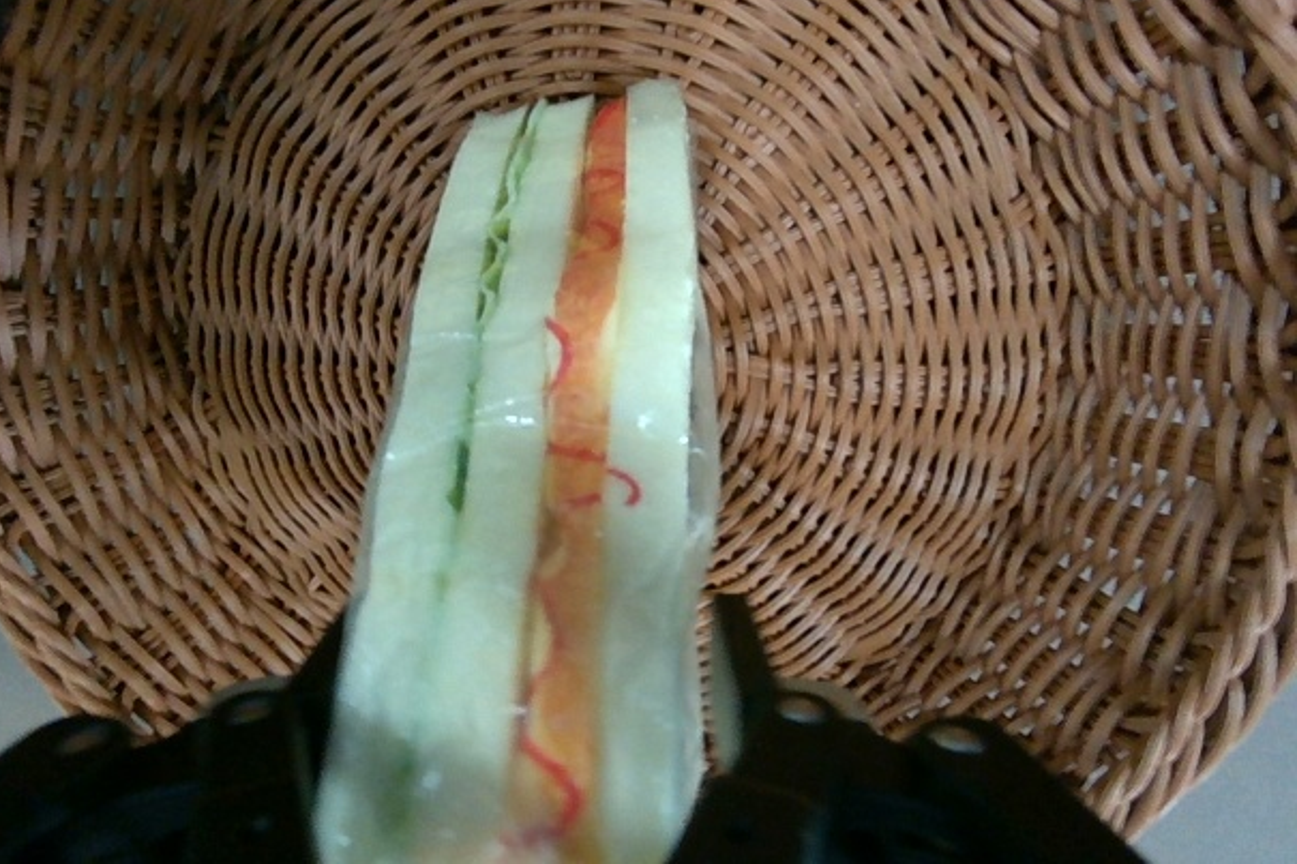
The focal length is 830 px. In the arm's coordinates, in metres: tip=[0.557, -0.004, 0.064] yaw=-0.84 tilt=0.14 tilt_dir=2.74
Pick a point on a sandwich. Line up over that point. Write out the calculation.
Sandwich: pixel (547, 477)
Spot straight below the gripper: (555, 626)
Gap right in the image ≈ 0.005 m
Gap up in the image ≈ 0.042 m
Image right, in the arm's axes = (cos(yaw), sin(yaw)) = (cos(-0.84), sin(-0.84)) = (0.667, -0.745)
Image up, in the arm's axes = (-sin(yaw), cos(yaw)) = (0.745, 0.667)
Move = gap right × image right + gap up × image up = 0.005 × (0.667, -0.745) + 0.042 × (0.745, 0.667) = (0.035, 0.024) m
New position = tip + move = (0.557, -0.004) + (0.035, 0.024) = (0.592, 0.020) m
Distance to move = √(0.035² + 0.024²) = 0.042 m
Lined up before the move (within 0.02 m)? 0.042 ≥ 0.02, so no
